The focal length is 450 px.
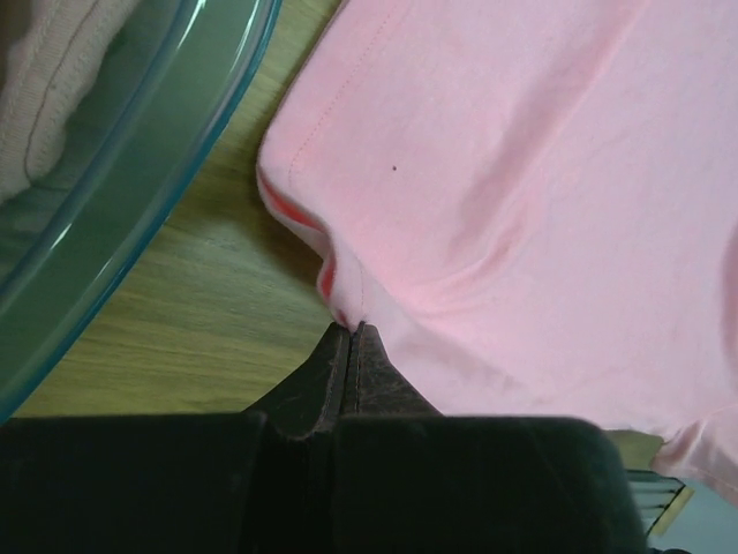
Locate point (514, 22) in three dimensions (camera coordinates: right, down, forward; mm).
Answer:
(64, -117, 201)

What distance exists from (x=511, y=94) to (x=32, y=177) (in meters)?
0.196

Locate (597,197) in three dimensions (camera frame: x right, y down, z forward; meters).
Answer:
(0.138, -0.052, 0.275)

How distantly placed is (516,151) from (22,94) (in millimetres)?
201

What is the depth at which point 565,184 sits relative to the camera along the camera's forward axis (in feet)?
0.839

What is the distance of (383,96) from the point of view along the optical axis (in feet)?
0.612

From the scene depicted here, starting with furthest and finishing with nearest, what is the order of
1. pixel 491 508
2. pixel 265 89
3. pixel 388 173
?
pixel 388 173
pixel 265 89
pixel 491 508

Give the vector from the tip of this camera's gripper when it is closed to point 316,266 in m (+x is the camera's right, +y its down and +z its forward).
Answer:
(-0.020, -0.024, 0.060)

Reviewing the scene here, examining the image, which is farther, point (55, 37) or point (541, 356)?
point (541, 356)

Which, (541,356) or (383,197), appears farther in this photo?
(541,356)

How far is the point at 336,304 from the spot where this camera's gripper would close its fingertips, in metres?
0.018

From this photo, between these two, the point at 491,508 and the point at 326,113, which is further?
the point at 326,113

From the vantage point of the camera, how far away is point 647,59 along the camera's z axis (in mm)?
249

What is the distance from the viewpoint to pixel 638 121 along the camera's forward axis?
0.872 ft

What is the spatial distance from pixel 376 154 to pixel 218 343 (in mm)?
109

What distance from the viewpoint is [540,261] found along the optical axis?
0.885 ft

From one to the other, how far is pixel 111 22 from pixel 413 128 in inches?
5.06

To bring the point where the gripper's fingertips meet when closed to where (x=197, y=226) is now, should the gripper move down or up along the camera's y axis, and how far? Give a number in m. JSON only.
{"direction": "up", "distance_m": 0.038}

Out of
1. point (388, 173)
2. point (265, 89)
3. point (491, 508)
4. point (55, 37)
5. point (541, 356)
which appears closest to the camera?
point (491, 508)

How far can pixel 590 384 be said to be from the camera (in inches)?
13.33

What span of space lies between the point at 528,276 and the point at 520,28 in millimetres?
132

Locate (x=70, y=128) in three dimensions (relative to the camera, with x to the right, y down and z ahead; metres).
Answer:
(-0.071, -0.037, 0.105)

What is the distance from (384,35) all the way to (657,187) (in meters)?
0.224

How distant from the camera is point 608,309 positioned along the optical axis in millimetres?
319

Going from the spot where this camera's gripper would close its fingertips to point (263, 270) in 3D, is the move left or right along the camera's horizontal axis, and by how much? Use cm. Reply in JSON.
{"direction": "left", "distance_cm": 4.2}

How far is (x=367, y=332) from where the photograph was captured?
0.130m

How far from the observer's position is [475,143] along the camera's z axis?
0.217 meters
